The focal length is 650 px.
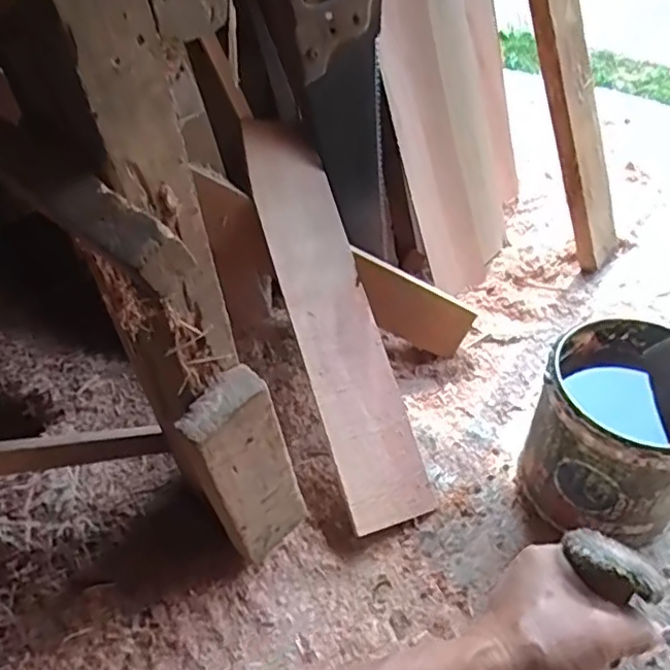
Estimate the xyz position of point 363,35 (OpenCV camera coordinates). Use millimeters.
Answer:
(35, -368, 799)

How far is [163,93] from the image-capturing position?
0.367 m

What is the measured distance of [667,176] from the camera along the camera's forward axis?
1262 millimetres

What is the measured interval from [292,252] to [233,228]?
0.077 meters

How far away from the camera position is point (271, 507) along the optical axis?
0.628 meters

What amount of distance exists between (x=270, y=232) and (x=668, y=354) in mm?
583

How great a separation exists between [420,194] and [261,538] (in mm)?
547

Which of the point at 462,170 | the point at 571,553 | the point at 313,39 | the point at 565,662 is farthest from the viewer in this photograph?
the point at 462,170

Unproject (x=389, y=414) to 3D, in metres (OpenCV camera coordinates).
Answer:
(0.064, 0.095, 0.770)

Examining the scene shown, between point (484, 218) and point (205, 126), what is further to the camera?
point (484, 218)

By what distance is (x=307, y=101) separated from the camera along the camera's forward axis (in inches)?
32.99

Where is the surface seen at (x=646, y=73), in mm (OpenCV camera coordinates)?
(887, -743, 1851)

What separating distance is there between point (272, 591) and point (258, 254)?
41.3 cm

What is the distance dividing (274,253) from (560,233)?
58.6 cm

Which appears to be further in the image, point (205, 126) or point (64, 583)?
point (205, 126)

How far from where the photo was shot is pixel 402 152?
902 millimetres

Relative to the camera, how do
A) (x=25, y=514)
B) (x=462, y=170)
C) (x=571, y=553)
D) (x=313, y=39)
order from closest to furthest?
(x=571, y=553) → (x=25, y=514) → (x=313, y=39) → (x=462, y=170)

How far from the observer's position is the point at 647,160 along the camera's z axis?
1.310 meters

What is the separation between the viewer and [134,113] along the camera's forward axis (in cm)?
35.8

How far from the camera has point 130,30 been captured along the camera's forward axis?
1.077ft

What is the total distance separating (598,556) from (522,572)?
0.150 ft

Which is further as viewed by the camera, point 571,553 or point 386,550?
point 386,550

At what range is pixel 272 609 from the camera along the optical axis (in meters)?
0.671
